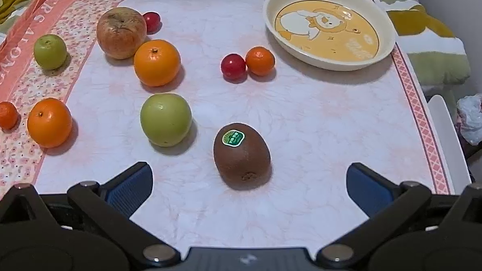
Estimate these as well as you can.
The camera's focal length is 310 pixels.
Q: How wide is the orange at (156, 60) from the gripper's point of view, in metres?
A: 0.057 m
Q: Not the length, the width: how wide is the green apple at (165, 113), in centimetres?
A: 5.3 cm
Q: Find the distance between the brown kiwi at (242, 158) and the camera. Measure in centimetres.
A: 27.3 cm
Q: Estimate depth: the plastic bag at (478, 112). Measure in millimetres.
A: 689 mm
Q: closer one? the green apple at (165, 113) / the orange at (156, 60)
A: the green apple
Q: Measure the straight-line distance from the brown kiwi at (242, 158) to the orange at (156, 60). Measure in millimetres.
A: 157 mm
